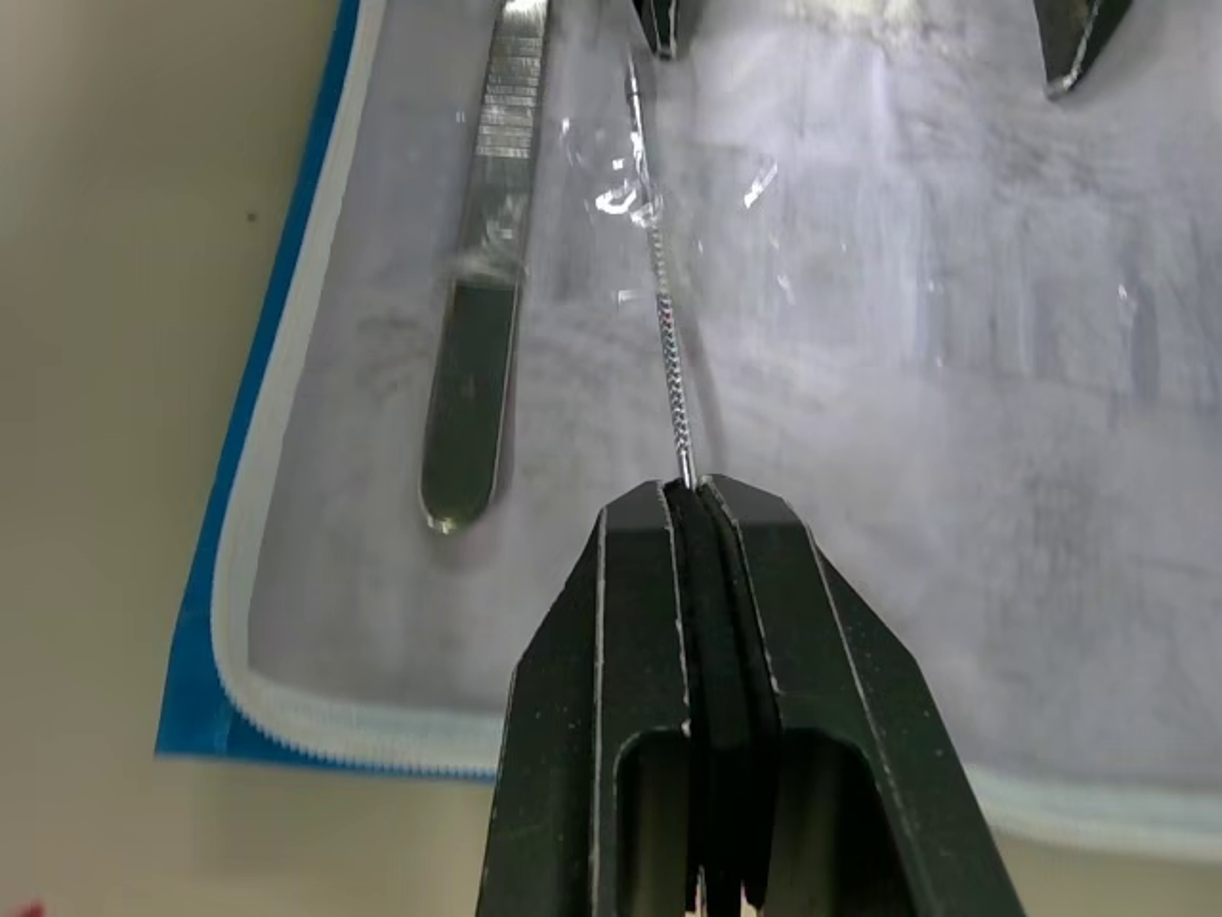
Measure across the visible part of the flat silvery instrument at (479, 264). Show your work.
Physical size ≈ 1.0 cm
Edges: (456, 261), (522, 270)
Size in the image = √((522 − 456)² + (270 − 261)²) = 67 px
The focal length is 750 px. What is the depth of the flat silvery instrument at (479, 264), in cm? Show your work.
Distance from the camera = focal length × physical size ÷ size in the image = 750 × 1.0 ÷ 67 = 11.2 cm
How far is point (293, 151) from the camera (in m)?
0.12
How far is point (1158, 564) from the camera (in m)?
0.12
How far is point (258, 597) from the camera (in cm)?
10.4
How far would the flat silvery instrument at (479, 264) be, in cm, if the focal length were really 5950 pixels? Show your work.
Distance from the camera = focal length × physical size ÷ size in the image = 5950 × 1.0 ÷ 67 = 88.8 cm
